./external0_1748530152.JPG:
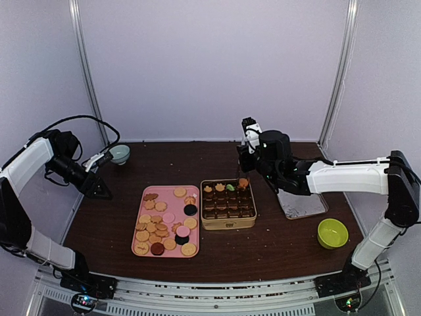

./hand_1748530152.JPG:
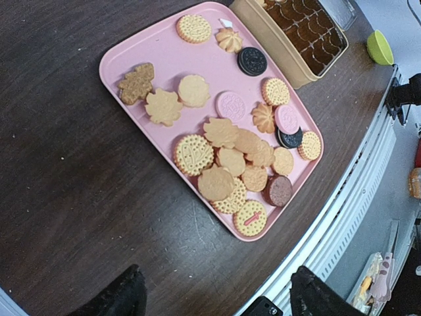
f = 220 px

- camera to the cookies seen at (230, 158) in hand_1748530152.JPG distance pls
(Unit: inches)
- The cookies seen at (230, 158) in hand_1748530152.JPG sits about 10.4 inches away.
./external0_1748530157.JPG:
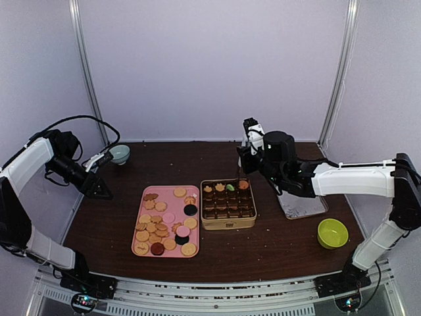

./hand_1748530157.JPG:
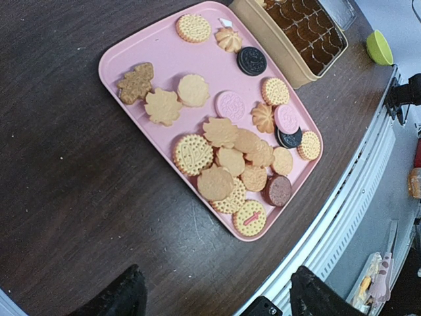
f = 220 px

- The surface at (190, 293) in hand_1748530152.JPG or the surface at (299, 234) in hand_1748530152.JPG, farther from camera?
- The surface at (299, 234) in hand_1748530152.JPG, I'd say.
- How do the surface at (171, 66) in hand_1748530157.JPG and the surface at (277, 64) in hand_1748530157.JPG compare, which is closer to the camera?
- the surface at (171, 66) in hand_1748530157.JPG
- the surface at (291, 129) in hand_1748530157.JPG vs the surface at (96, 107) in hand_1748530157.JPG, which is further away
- The farther one is the surface at (291, 129) in hand_1748530157.JPG.
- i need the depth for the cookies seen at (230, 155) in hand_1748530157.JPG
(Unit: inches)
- Maybe 10.4 inches.
